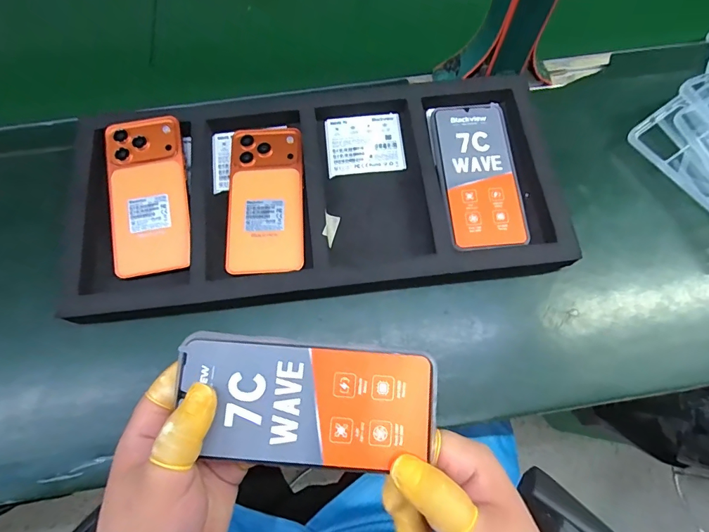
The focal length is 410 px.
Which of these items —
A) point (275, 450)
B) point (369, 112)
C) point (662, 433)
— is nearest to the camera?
point (275, 450)

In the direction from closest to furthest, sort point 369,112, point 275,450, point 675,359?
point 275,450, point 675,359, point 369,112

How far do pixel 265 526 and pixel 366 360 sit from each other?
260 millimetres

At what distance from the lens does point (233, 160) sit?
0.433 m

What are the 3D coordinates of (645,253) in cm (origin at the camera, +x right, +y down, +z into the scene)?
(30.4, -1.3, 42.3)

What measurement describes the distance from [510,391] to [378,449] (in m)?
0.176

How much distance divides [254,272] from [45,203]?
0.256m

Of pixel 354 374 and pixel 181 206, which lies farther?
pixel 181 206

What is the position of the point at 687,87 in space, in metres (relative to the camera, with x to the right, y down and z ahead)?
(0.349, -0.187, 0.424)

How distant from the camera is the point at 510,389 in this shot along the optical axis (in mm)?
373

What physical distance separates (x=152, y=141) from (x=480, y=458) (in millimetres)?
415

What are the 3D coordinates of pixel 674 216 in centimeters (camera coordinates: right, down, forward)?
(35.1, -5.4, 44.4)

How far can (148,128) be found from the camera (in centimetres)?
42.2

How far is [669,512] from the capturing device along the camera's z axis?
1025 millimetres

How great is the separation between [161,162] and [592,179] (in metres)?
0.461

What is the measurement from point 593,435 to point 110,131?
4.029 feet

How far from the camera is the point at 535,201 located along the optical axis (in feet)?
1.358

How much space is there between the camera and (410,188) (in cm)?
42.5

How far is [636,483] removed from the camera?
1038 millimetres

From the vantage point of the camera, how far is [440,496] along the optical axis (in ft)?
0.761

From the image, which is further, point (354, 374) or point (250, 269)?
point (250, 269)

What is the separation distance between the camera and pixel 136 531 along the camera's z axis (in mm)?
225

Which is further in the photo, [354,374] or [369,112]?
[369,112]
